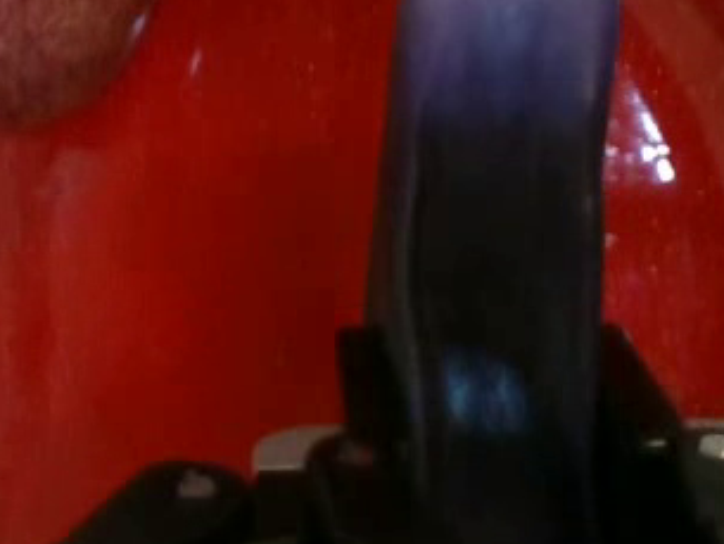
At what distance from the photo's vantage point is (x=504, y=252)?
0.524ft

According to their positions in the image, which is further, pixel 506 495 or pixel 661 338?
pixel 661 338

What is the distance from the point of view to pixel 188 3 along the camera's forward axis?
0.295m

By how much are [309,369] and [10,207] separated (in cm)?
7.2

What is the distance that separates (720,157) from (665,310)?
32mm

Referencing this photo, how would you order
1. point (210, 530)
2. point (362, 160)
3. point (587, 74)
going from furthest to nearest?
point (362, 160) > point (587, 74) > point (210, 530)

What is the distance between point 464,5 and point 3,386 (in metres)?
0.176

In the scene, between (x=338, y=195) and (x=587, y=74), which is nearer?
(x=587, y=74)

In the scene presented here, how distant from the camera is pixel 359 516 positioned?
0.408 feet

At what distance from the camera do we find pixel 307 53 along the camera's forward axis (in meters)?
0.294

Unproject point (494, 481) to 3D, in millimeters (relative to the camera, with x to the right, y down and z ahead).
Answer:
(14, 23, 162)

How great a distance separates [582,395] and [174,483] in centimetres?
4.9

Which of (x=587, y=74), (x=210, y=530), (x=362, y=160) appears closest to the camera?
(x=210, y=530)

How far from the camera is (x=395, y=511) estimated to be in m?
0.126

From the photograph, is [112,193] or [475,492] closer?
[475,492]

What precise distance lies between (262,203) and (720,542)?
0.615 ft

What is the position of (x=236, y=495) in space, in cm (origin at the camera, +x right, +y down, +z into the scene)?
(-1.2, 2.1, 13.7)

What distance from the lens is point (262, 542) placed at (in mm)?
138

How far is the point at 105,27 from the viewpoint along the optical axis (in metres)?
0.263

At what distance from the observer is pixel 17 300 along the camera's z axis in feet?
0.986

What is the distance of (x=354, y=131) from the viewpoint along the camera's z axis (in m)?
0.294

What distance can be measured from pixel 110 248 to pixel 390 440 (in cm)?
16.1

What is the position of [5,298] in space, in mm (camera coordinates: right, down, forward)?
(-75, 6, 301)
